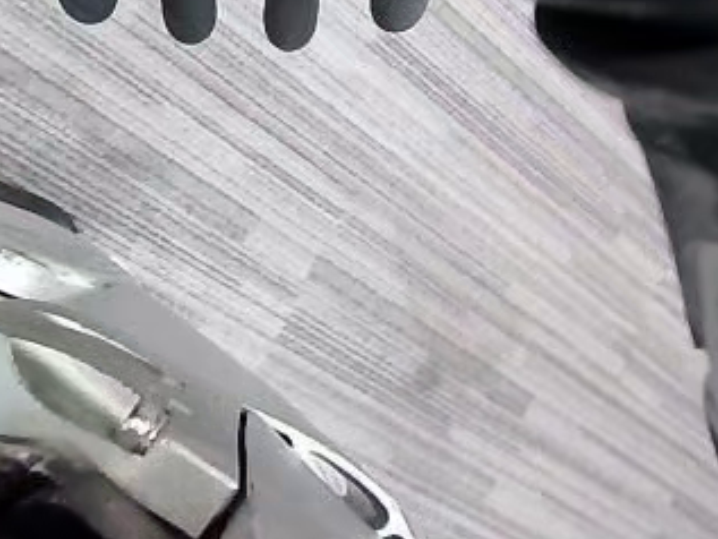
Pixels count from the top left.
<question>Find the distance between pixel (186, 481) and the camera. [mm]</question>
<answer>152 mm.</answer>
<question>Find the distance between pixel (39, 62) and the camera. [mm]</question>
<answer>506 mm.</answer>
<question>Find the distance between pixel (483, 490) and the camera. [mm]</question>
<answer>807 mm.</answer>
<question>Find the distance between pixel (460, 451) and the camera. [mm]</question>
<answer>781 mm.</answer>
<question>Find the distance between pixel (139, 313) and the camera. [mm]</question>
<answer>279 mm.</answer>
